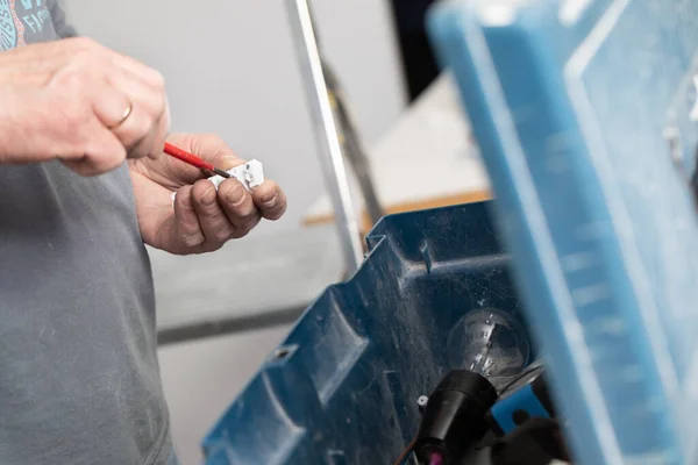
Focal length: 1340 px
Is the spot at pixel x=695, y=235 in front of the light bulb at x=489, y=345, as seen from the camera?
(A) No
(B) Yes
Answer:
(B) Yes
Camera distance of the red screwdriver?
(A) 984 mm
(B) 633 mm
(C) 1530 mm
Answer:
(A) 984 mm
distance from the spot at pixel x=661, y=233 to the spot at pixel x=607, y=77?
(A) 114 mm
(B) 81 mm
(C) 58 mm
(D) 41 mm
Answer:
(B) 81 mm
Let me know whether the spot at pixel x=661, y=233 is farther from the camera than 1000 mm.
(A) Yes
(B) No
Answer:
(B) No
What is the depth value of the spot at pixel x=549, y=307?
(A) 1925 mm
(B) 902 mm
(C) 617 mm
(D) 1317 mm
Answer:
(C) 617 mm
